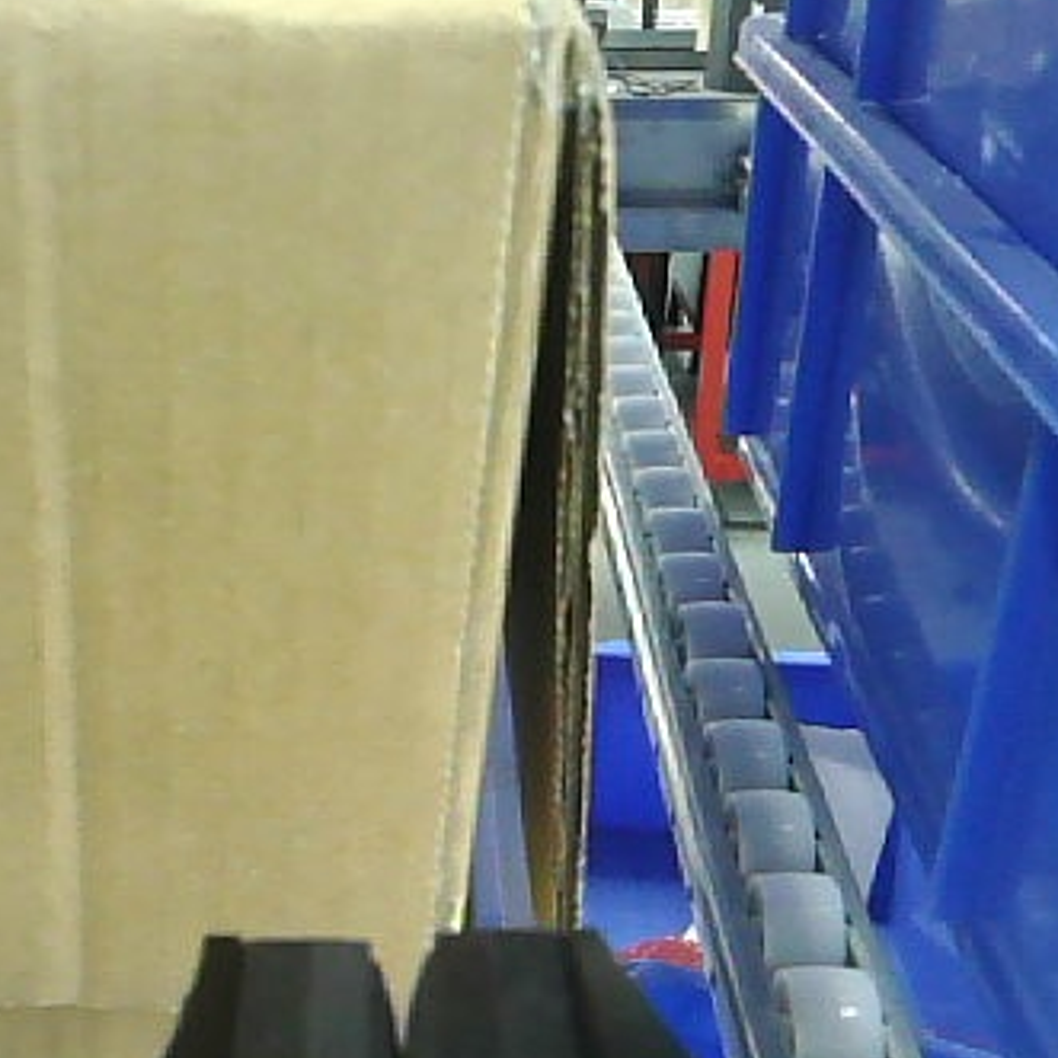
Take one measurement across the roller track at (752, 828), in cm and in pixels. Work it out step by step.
Physical span ≈ 4.6 cm
Edge pixels: (681, 855), (824, 802)
Apparent span = √((824 − 681)² + (855 − 802)²) = 153 px
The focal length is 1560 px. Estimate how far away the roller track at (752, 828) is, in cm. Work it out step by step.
Depth = focal length × physical span / apparent span = 1560 × 4.6 / 153 = 46.9 cm
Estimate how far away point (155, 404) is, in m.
0.17
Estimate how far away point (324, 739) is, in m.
0.19
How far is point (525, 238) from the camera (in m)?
0.16
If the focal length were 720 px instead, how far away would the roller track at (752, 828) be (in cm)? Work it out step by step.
Depth = focal length × physical span / apparent span = 720 × 4.6 / 153 = 21.6 cm
